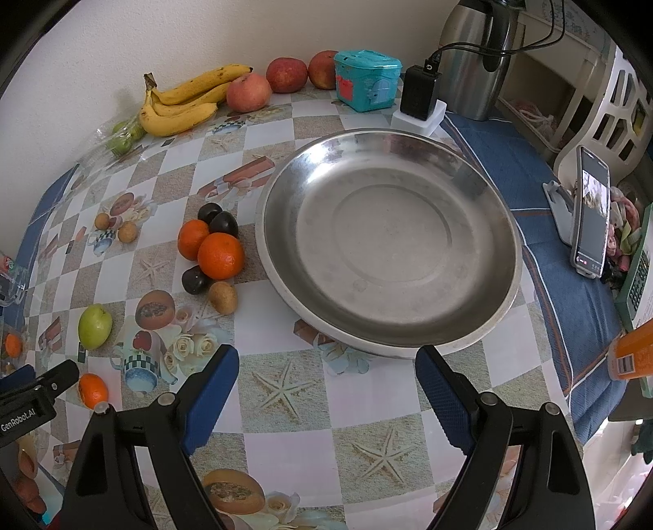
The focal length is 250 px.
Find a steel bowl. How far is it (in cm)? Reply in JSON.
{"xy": [388, 244], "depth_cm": 21.7}
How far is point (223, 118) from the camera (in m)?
0.327
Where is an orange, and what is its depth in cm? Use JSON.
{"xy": [220, 256], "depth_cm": 18.3}
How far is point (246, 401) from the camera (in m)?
0.167
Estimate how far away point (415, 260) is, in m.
0.209
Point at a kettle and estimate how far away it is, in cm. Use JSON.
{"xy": [468, 89], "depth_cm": 28.3}
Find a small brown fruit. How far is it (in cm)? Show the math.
Pixel: (223, 297)
Endpoints: (223, 281), (223, 314)
Size in pixels = 314 - 281 = 33 px
Physical size ≈ 2.5 cm
Distance from the camera = focal length · physical size / size in pixels = 250 · 2.5 / 33 = 18.9 cm
